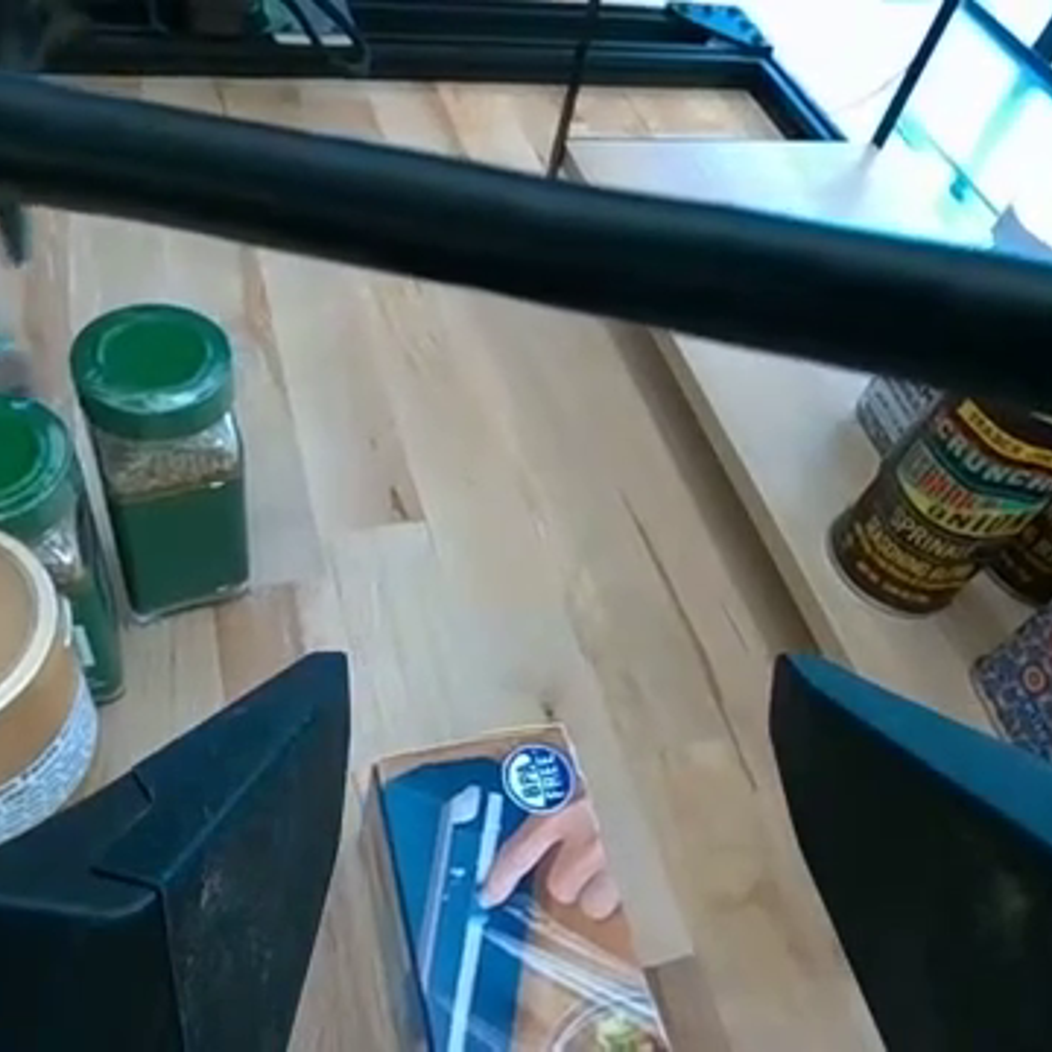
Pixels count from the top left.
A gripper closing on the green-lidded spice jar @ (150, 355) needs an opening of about 4.0 cm.
